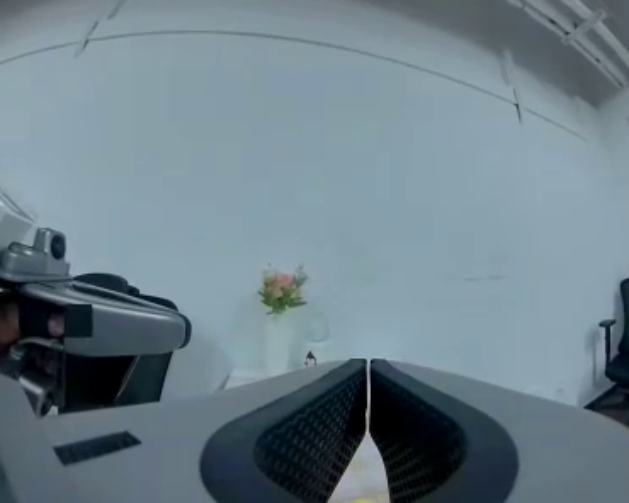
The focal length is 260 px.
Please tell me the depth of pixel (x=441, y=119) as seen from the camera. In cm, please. 101.5 cm.
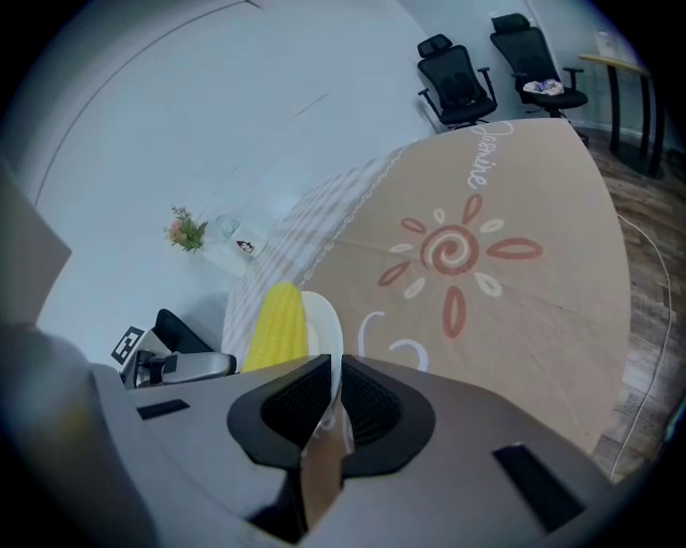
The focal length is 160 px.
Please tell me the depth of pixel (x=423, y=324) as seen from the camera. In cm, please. 8.6 cm.
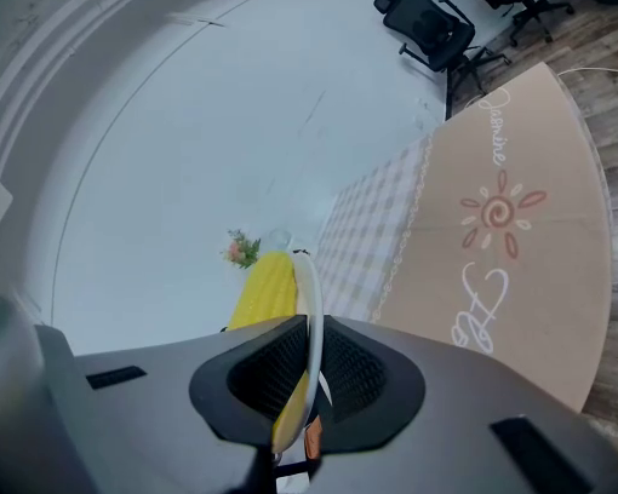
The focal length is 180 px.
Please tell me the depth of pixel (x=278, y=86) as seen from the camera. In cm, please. 78.8 cm.
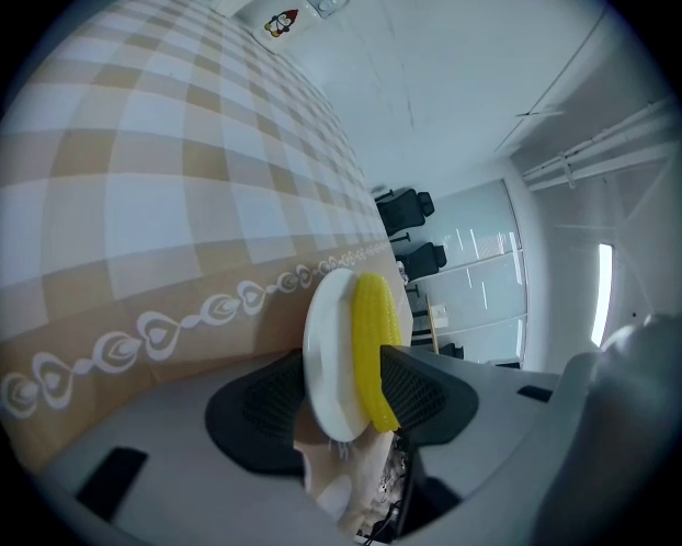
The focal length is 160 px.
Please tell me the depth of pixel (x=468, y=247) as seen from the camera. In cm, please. 189.3 cm.
